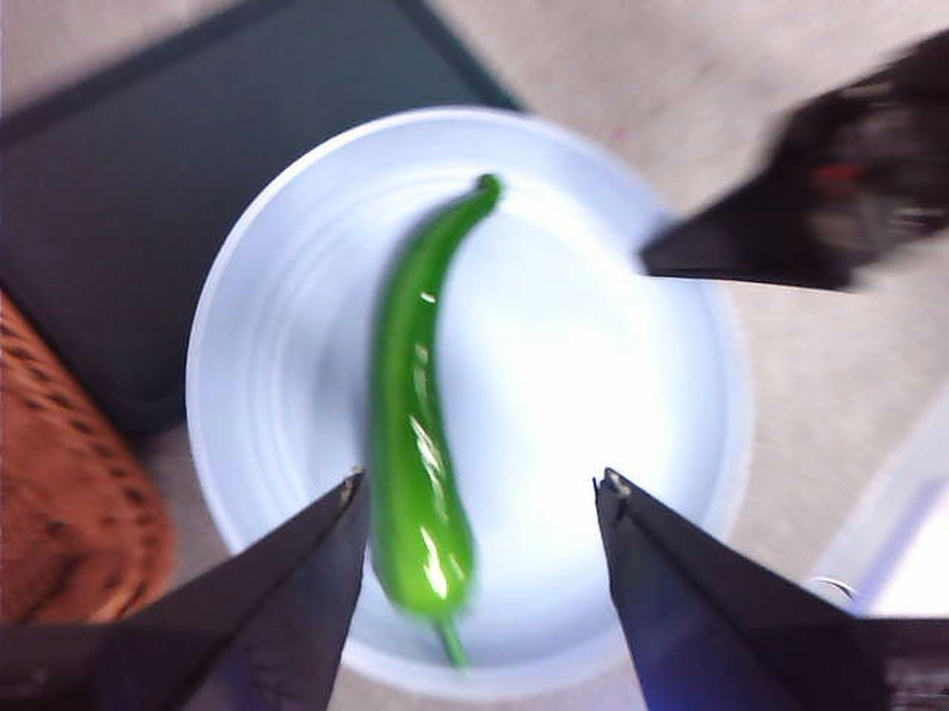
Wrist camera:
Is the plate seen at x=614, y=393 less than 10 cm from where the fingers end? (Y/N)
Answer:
N
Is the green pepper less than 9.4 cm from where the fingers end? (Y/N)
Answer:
N
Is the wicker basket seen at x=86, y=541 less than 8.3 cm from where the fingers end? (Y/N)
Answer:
N
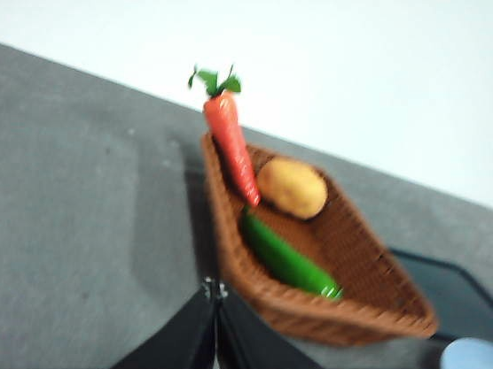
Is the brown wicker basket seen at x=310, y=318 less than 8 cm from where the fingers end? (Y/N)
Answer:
N
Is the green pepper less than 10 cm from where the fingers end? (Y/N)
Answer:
N
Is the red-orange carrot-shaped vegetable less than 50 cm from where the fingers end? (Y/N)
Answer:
Y
